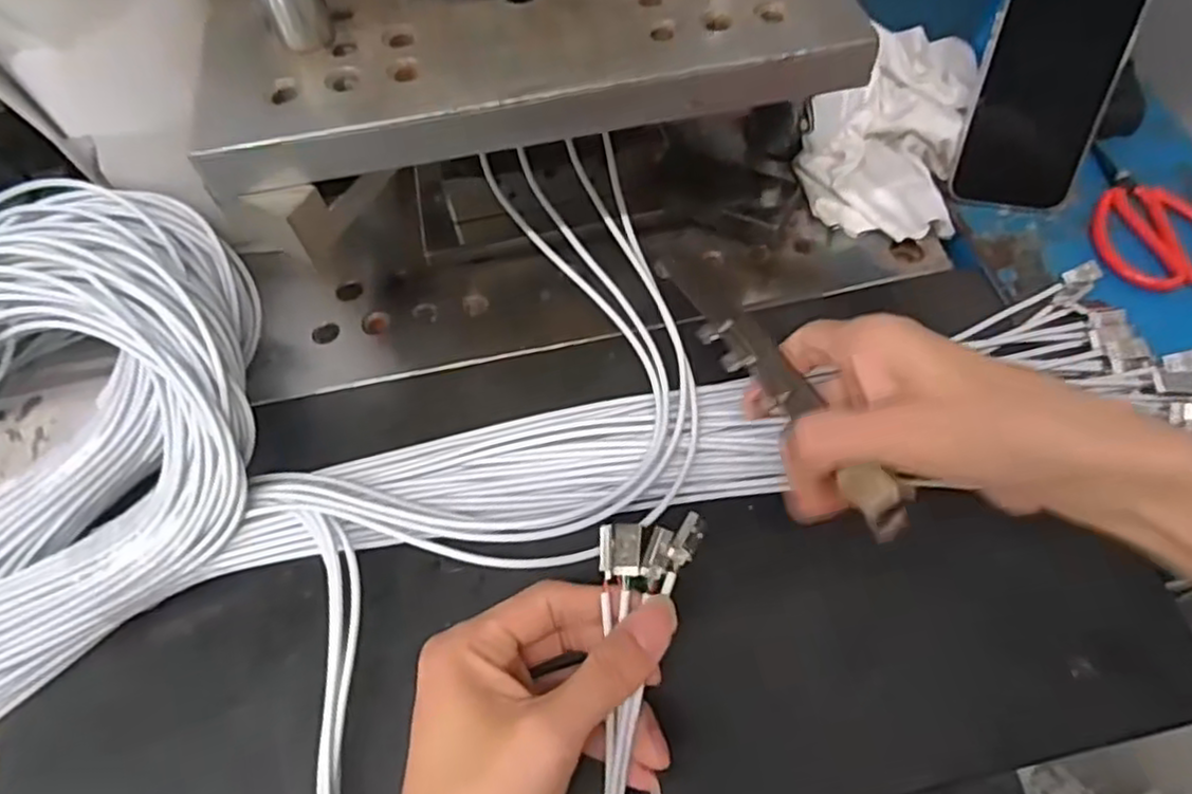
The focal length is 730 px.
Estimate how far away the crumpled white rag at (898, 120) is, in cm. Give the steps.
Opposite edges: (886, 28), (851, 237)
True span ≈ 13.6 cm
Apparent span = √((886 - 851)² + (237 - 28)²) = 212 px
Depth = focal length × true span / apparent span = 730 × 13.6 / 212 = 46.8 cm
